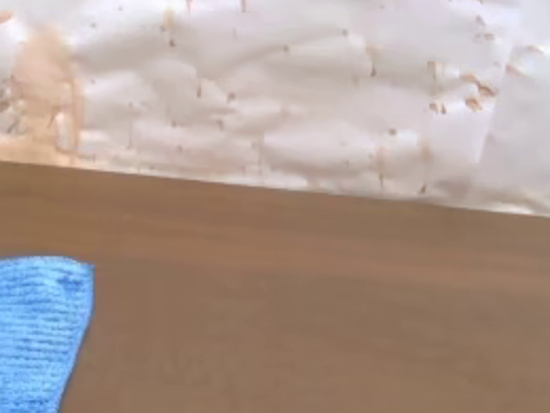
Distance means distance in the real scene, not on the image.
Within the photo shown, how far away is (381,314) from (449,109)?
23.2 centimetres

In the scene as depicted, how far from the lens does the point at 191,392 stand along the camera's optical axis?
363 mm

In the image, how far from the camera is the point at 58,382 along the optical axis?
13.63 inches

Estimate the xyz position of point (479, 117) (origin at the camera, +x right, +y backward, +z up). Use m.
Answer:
(0.173, -0.627, 0.075)

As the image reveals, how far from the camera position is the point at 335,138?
0.619 metres

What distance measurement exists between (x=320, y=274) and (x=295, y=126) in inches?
6.39

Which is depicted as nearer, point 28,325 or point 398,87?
point 28,325

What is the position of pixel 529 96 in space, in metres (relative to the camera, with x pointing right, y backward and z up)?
(0.214, -0.627, 0.092)

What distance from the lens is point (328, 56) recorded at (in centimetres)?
59.1

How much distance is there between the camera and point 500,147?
0.641 m

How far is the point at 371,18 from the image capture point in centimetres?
58.3

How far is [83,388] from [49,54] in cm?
31.8

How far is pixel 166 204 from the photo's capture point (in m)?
0.558

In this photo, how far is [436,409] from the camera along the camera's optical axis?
38.9 centimetres

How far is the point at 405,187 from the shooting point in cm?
64.5

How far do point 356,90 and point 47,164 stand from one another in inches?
10.83

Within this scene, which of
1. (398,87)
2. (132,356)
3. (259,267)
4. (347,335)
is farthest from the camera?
(398,87)

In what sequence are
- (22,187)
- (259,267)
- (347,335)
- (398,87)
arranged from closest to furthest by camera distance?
(347,335), (259,267), (22,187), (398,87)

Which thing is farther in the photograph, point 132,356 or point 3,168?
point 3,168

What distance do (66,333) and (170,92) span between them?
0.870ft

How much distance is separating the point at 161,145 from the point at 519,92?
308mm

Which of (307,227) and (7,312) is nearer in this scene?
(7,312)

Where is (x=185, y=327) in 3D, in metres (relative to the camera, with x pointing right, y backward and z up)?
(-0.055, -0.414, -0.074)
